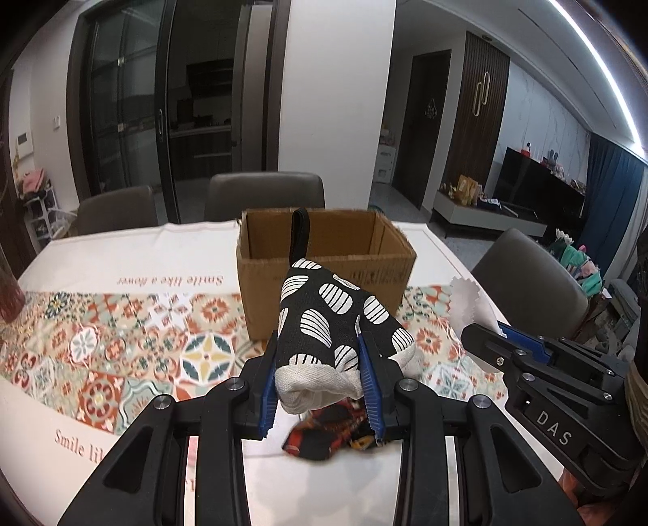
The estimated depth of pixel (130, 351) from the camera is 0.31 m.
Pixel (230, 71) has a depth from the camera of 2.33 m.
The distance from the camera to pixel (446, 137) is 2.13 m.
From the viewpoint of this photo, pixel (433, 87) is 2.15 m away.
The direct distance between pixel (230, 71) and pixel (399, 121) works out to 2.51 m.
